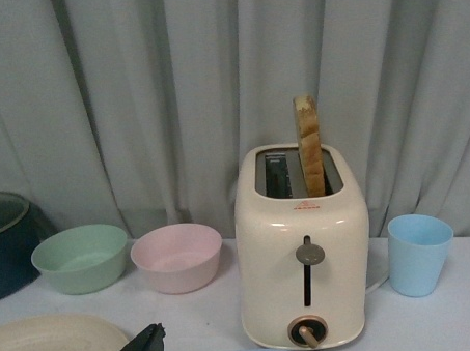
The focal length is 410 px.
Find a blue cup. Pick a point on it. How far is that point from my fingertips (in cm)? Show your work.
Where the fingertips would meet: pixel (314, 326), depth ~ 10.0 cm
Blue cup: pixel (410, 249), depth ~ 47.7 cm
Ahead = object depth - fingertip depth = 47.7 - 10.0 = 37.7 cm
Right of the fingertips ~ 14.0 cm
Down from the fingertips ~ -0.5 cm
Straight-line distance = sqrt(ahead**2 + right**2 + down**2) = sqrt(37.7**2 + 14.0**2 + (-0.5)**2) = 40.2 cm
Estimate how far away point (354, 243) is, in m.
0.375
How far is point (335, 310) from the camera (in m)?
0.401
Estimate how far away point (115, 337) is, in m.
0.428
